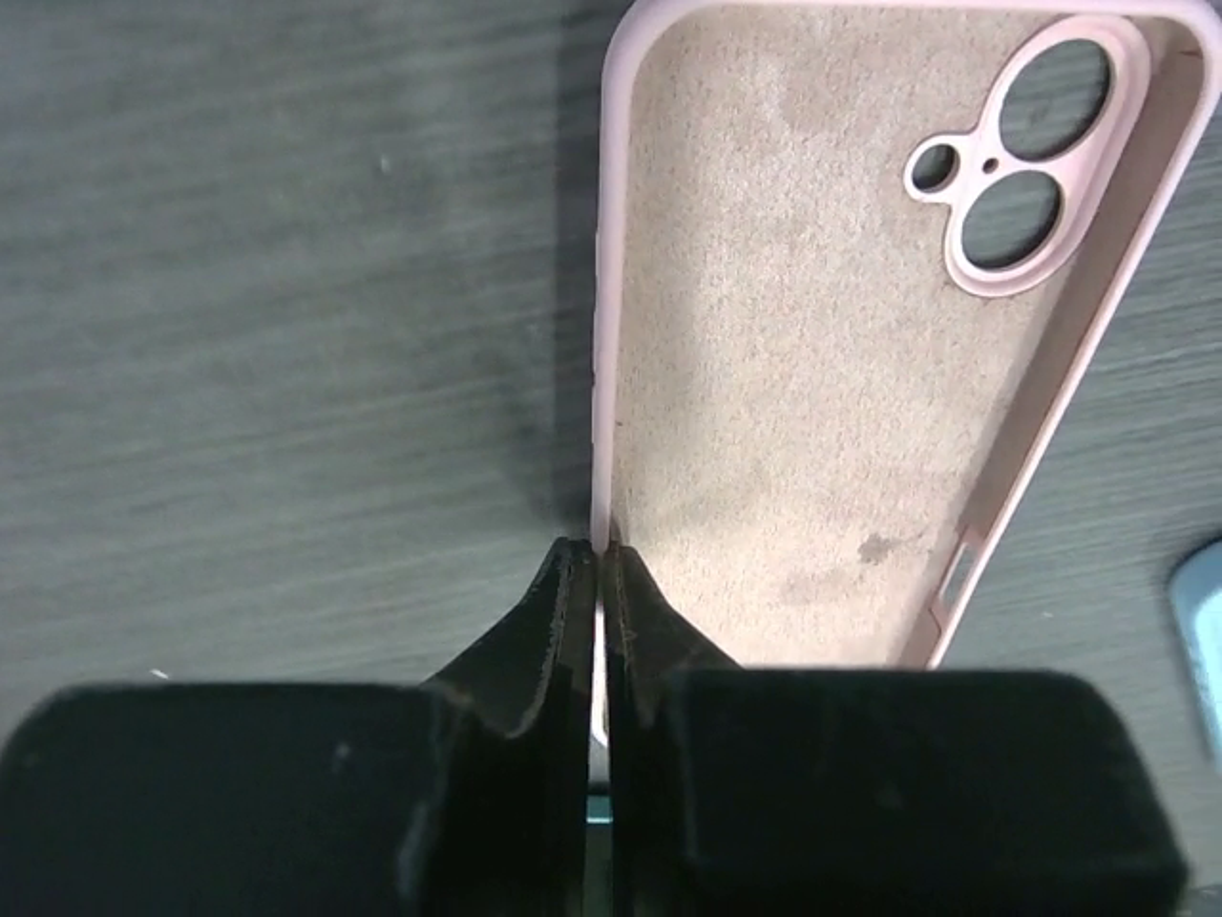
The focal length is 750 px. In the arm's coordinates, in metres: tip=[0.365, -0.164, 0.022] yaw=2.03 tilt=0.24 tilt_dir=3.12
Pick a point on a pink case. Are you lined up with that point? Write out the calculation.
Pink case: pixel (829, 409)
Going straight down, the gripper lands at: (592, 530)
Offset right in the picture ≈ 0.044 m
Offset up in the picture ≈ 0.028 m
Picture right, in the arm's axes = (cos(yaw), sin(yaw)) = (cos(2.03), sin(2.03)) = (-0.443, 0.896)
Picture up, in the arm's axes = (-sin(yaw), cos(yaw)) = (-0.896, -0.443)
Move = offset right × picture right + offset up × picture up = 0.044 × (-0.443, 0.896) + 0.028 × (-0.896, -0.443) = (-0.045, 0.027) m
Goal = tip + move = (0.365, -0.164) + (-0.045, 0.027) = (0.320, -0.137) m
Distance to move = √((-0.045)² + 0.027²) = 0.052 m
Lined up (within 0.02 m)? 0.052 ≥ 0.02, so no
